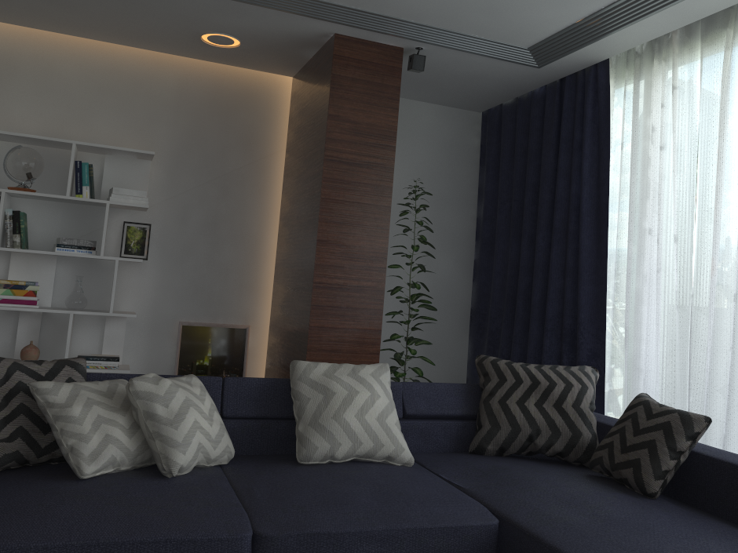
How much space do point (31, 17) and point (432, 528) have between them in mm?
3912

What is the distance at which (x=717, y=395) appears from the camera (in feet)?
11.2

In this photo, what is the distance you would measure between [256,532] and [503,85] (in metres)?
3.71

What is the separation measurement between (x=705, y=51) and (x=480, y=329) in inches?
104

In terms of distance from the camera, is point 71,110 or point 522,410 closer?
point 522,410

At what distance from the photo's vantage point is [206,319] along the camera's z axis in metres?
5.01

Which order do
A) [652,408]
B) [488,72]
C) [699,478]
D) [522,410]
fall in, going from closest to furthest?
[699,478] → [652,408] → [522,410] → [488,72]

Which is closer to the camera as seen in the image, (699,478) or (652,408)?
(699,478)

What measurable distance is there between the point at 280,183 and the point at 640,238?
102 inches

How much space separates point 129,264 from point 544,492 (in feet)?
10.9

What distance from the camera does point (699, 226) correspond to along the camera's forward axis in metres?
3.54

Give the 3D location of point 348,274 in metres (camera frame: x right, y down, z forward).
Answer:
(-0.12, -0.01, 4.15)

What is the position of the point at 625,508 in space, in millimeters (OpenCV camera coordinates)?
(889, 802, 2456)

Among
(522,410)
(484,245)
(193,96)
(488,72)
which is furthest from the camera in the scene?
(484,245)

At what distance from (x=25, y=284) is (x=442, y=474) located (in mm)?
2960

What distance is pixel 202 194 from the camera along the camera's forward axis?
16.4 feet

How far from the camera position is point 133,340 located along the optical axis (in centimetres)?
484

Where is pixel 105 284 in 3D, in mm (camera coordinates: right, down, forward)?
(-1794, 50, 4776)

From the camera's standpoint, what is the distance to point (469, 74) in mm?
4670

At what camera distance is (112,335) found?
4.77m

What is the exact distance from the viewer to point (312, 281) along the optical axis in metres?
4.08

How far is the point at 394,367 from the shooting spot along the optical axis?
495 cm

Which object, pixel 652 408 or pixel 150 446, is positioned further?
pixel 652 408
